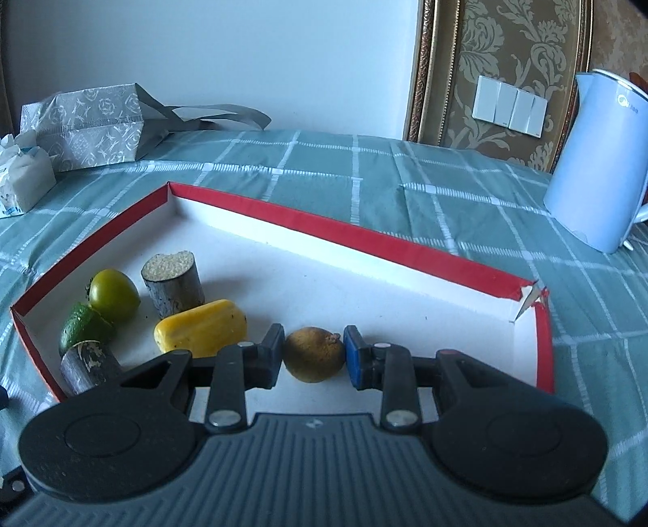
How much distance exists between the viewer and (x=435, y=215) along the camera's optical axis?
0.954 feet

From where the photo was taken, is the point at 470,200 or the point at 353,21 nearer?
the point at 470,200

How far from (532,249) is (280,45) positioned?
0.554 meters

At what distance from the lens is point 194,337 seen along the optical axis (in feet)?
0.463

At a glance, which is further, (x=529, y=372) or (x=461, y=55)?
(x=461, y=55)

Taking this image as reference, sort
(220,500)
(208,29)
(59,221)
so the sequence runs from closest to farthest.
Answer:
(220,500), (59,221), (208,29)

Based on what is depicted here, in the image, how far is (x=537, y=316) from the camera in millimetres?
152

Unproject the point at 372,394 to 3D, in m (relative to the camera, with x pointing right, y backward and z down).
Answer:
(0.032, -0.148, 0.073)

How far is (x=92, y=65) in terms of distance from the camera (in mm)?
503

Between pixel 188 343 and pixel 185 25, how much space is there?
0.660m

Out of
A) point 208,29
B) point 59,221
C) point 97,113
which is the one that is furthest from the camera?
point 208,29

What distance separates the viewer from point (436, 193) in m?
0.329

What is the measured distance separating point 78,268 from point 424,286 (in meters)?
0.260

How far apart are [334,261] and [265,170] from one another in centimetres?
18.3

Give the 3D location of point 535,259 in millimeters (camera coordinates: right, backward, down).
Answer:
(226, -246, 1)

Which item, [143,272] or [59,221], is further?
[59,221]

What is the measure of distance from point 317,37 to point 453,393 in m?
0.612

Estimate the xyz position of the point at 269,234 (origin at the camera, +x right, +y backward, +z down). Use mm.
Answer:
(-33, -233, -18)

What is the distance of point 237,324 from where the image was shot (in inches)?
6.29

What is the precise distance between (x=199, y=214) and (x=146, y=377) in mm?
206

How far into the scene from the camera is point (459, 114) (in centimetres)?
48.5

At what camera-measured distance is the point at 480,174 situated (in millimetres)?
390

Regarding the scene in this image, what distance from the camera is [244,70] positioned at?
1.723 ft
